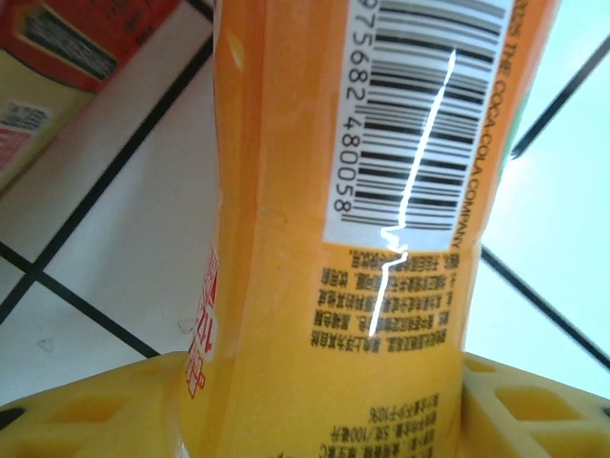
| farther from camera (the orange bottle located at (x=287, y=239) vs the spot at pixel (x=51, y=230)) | the spot at pixel (x=51, y=230) |
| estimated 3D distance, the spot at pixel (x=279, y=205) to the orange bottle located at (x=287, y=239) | 0.5 cm |
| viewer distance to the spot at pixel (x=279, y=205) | 5.4 cm |
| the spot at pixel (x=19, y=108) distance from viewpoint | 7.8 cm |
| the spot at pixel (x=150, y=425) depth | 6.6 cm |
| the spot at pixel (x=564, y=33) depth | 12.5 cm |
